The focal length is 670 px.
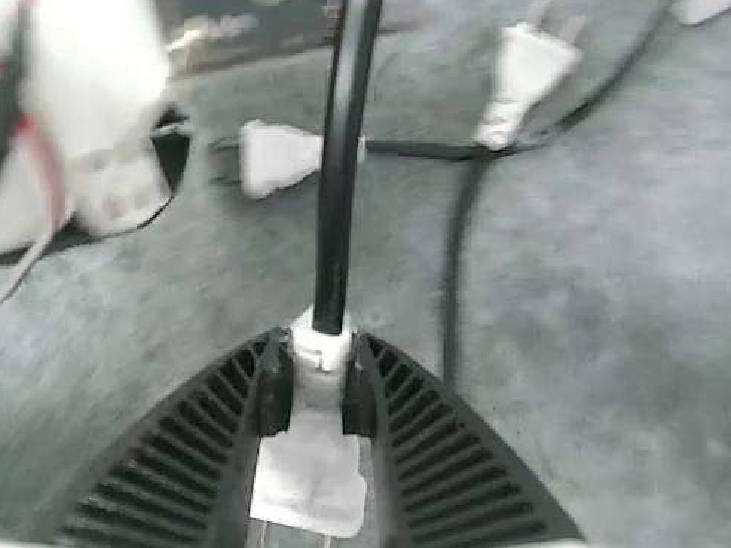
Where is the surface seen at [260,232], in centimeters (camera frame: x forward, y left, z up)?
(22.0, 3.4, 1.4)

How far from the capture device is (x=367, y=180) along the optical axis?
219 mm

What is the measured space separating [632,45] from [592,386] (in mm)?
111

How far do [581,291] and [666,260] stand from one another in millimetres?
28

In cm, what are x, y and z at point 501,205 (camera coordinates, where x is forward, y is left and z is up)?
(21.5, -4.4, 2.2)

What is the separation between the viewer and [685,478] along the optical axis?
0.205 m

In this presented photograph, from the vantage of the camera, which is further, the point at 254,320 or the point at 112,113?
the point at 254,320

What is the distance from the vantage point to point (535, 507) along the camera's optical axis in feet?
0.285

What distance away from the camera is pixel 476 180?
0.216 metres

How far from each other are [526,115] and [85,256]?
15.3 cm

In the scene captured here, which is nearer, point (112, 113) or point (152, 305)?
point (112, 113)

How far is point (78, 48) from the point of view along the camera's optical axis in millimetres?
112

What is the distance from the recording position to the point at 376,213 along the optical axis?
0.714 ft

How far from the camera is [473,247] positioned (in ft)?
0.705

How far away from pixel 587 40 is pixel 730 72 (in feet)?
0.151

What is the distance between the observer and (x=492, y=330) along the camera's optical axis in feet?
0.697

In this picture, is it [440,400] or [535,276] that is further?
[535,276]

